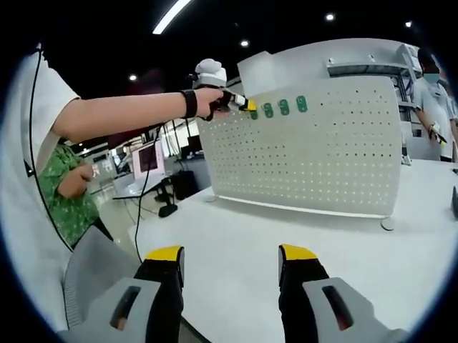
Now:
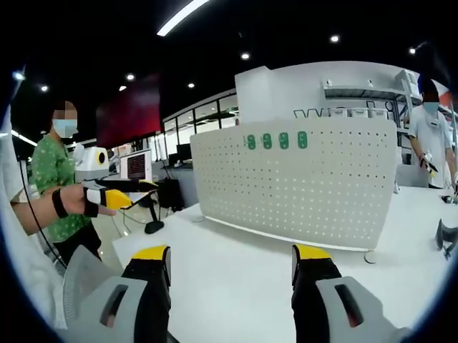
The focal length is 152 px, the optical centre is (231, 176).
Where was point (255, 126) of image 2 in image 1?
[256, 99]
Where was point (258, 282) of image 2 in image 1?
[271, 252]
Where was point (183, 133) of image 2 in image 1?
[193, 126]
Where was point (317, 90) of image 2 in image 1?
[320, 69]
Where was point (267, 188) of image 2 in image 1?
[274, 157]
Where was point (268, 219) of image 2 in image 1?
[279, 189]
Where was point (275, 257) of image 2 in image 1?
[288, 227]
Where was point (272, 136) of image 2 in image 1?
[272, 105]
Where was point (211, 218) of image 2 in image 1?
[224, 197]
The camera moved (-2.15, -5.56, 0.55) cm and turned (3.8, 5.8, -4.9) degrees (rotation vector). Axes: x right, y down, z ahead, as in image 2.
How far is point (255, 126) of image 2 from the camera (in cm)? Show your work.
Same point in image 1: (256, 99)
Lens distortion: too large to triangulate
Depth ≈ 42.3 cm
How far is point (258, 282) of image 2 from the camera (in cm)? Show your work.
Same point in image 1: (271, 252)
Lens distortion: too large to triangulate
Depth ≈ 29.6 cm
